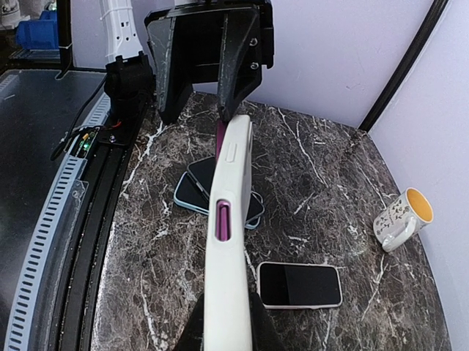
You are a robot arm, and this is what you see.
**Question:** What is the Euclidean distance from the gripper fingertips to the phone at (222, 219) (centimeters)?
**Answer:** Approx. 3.9 cm

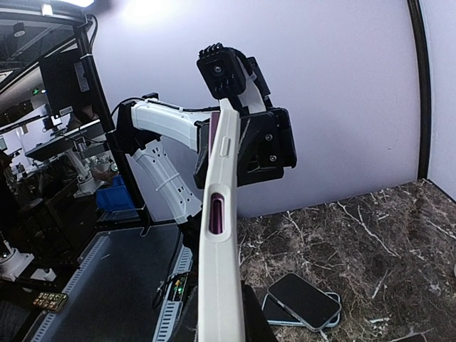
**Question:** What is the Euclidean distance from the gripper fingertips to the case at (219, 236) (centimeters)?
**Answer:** Approx. 3.7 cm

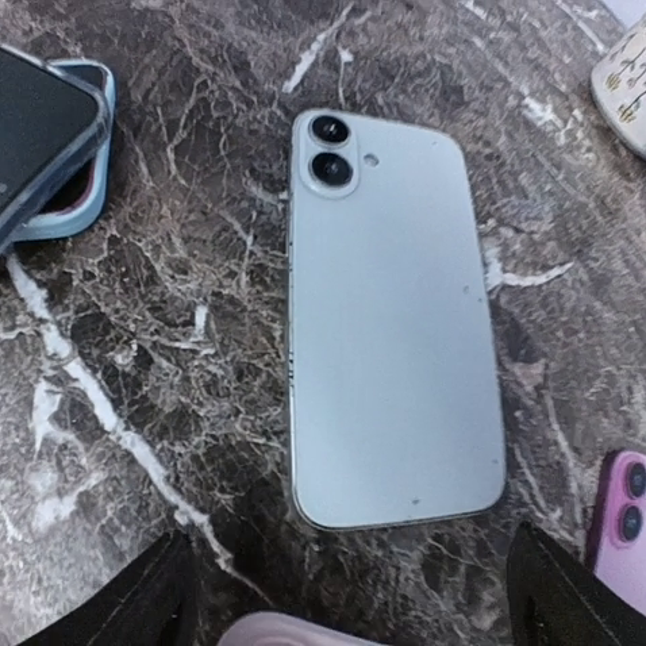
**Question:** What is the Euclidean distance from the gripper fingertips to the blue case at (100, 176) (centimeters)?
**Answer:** Approx. 13.1 cm

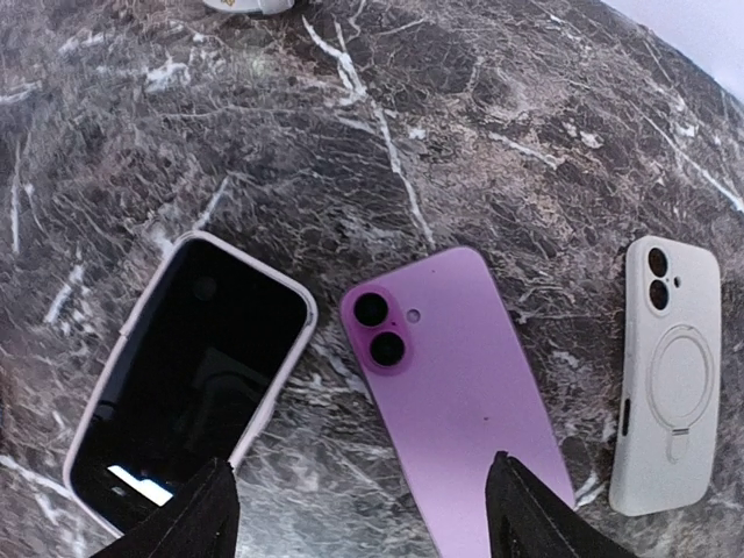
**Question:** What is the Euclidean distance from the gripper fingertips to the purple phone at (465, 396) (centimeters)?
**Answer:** Approx. 8.2 cm

